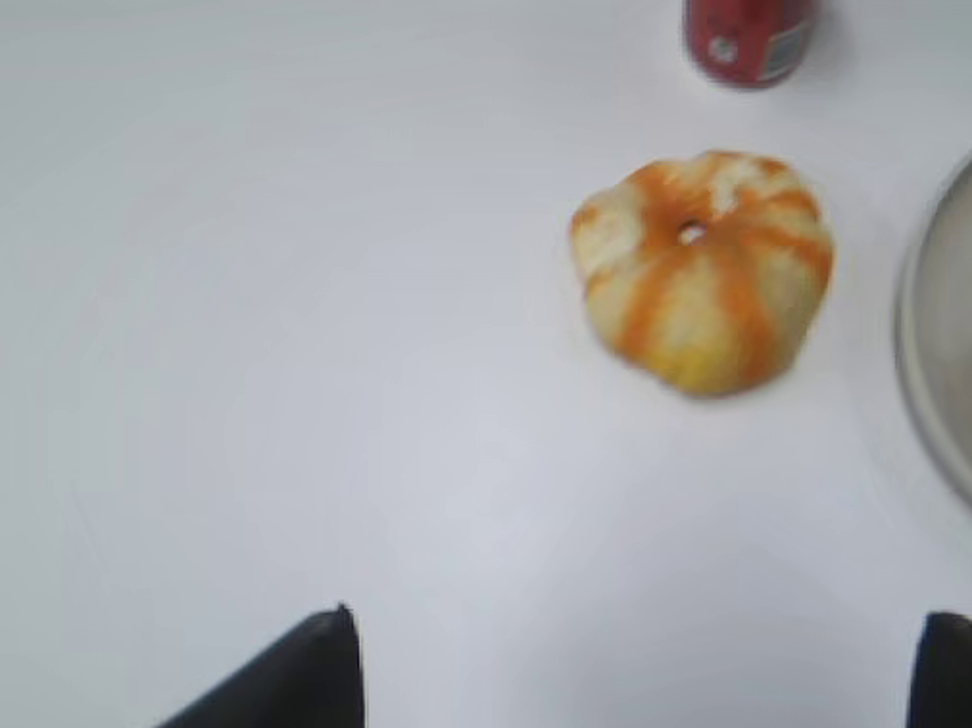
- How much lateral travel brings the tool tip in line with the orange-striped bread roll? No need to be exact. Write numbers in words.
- Three centimetres right
